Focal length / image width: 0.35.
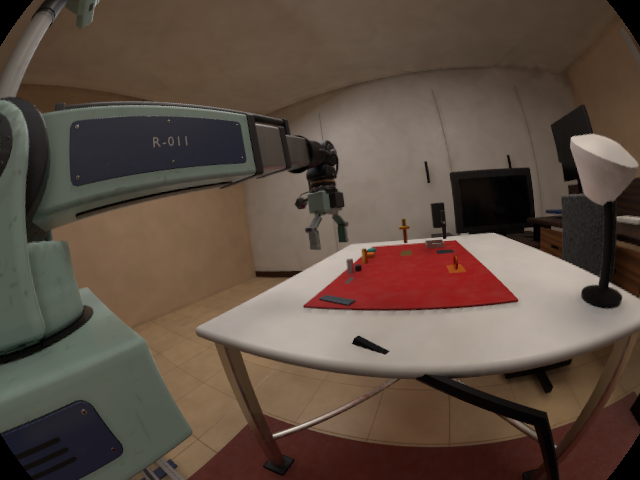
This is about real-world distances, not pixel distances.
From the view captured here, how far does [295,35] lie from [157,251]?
306.4cm

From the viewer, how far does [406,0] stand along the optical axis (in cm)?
115.6

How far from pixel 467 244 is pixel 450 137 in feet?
7.488

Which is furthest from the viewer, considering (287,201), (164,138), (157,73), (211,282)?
(287,201)

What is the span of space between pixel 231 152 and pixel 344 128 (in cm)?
329.4

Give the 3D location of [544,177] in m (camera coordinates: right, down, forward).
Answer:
(3.175, -0.884, 1.963)

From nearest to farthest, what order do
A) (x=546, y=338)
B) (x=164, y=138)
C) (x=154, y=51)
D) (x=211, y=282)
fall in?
1. (x=164, y=138)
2. (x=546, y=338)
3. (x=154, y=51)
4. (x=211, y=282)

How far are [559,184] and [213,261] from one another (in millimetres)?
5444

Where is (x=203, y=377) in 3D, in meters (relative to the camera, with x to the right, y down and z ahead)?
(-0.799, 0.943, 1.202)

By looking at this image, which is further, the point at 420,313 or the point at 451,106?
the point at 451,106

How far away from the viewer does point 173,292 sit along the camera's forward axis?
8.349 feet

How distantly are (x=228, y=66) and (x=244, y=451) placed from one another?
3.453m

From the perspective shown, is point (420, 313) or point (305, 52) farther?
point (305, 52)

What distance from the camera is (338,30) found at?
169.1 cm

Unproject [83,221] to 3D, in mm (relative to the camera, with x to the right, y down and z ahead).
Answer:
(-2557, -200, 1464)

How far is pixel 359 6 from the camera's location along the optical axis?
1.313 m

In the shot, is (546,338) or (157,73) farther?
(157,73)

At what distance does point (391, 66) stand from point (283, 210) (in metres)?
2.861

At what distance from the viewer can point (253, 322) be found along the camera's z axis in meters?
0.502

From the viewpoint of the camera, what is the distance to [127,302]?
190.5 cm

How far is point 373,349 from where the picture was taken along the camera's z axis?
33.4 cm

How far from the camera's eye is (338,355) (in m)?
0.336

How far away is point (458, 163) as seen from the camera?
8.295 feet
